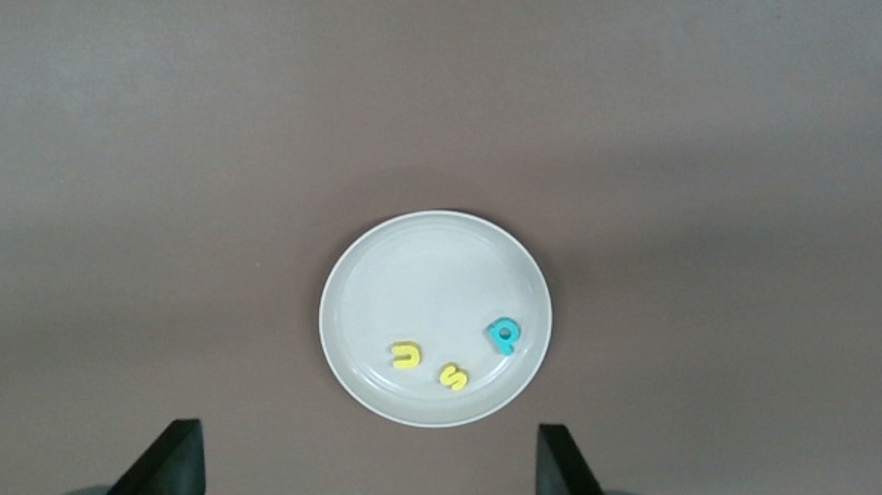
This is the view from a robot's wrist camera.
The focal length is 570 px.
**Question:** In which lateral direction, left or right, does the beige plate at (426, 271) sit relative to the gripper?
a. right b. left
**Answer:** a. right

**Question:** What forward advance puts the fingertips level with the beige plate at (426, 271)?
a. 332 millimeters b. 181 millimeters
**Answer:** a. 332 millimeters

